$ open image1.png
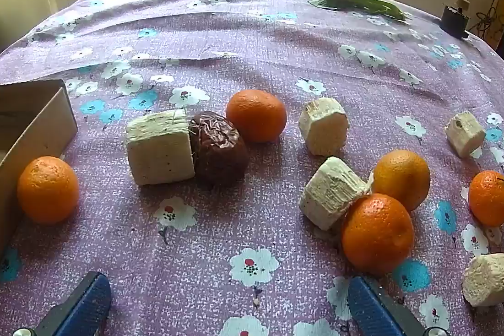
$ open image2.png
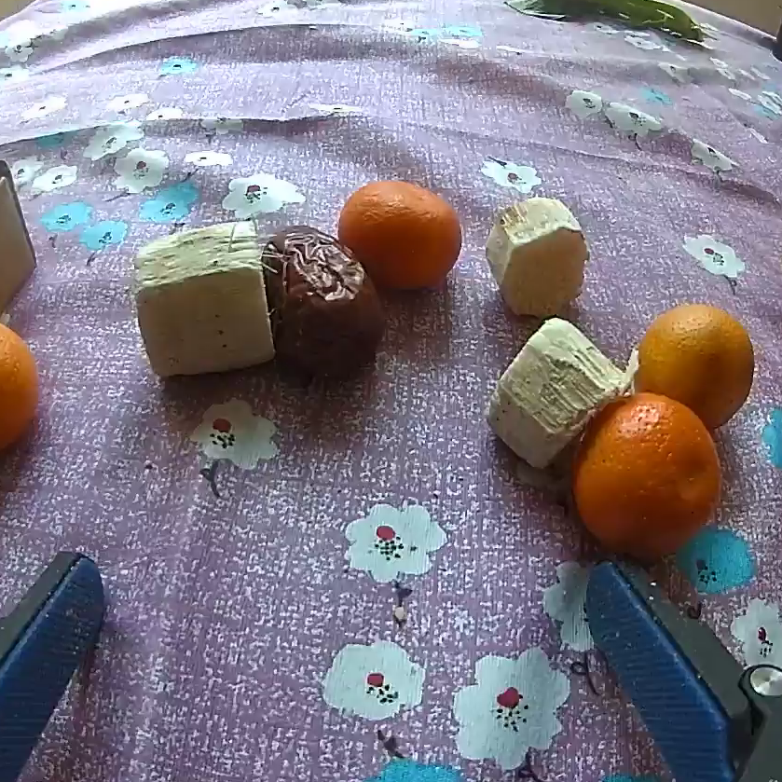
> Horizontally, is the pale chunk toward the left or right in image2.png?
Left
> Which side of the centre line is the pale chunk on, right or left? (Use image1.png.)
Left
